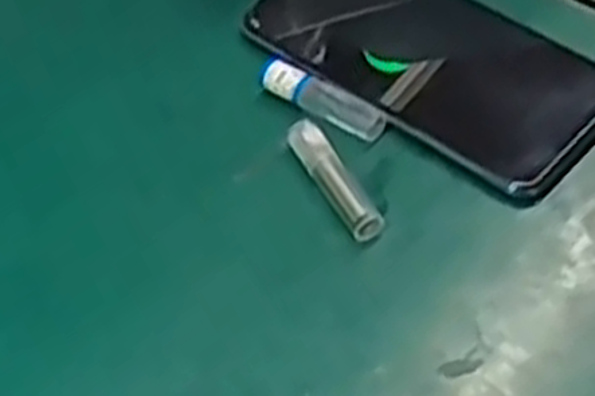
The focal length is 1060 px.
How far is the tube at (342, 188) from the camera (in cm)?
41.5
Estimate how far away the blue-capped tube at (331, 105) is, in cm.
43.6
